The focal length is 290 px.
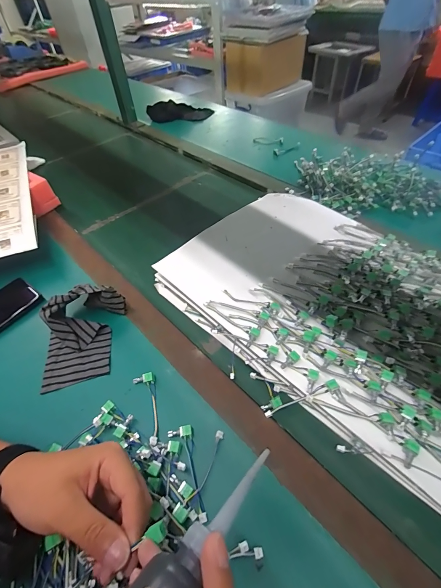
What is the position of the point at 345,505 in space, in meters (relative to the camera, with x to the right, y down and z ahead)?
(0.131, 0.222, 0.299)

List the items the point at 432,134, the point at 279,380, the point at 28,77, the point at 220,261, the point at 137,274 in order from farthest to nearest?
the point at 432,134 → the point at 28,77 → the point at 137,274 → the point at 220,261 → the point at 279,380

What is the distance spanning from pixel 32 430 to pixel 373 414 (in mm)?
416

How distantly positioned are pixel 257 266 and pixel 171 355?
0.195 meters

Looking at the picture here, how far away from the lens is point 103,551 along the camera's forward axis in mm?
206

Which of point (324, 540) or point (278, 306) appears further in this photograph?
point (278, 306)

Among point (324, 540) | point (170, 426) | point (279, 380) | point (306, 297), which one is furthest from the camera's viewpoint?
point (306, 297)

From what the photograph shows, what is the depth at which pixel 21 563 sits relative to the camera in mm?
254

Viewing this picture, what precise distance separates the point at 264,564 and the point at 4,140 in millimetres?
1277

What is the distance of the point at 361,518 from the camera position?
29.1 cm

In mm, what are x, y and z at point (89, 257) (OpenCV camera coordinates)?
(-254, -71, 553)

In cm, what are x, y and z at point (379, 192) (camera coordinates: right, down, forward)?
(36.8, -23.5, 65.9)

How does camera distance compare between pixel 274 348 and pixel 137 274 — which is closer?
pixel 274 348

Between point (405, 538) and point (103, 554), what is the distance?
0.287 metres

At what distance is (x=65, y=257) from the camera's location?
1.783ft

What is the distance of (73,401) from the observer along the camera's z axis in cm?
38.1

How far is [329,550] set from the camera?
271 millimetres

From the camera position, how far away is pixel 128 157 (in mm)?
957

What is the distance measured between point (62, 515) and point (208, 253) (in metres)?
0.378

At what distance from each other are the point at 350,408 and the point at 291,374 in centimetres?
7.6

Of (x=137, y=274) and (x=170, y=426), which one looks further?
(x=137, y=274)

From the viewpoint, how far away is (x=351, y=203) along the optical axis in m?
0.629

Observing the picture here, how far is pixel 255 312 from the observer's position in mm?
413
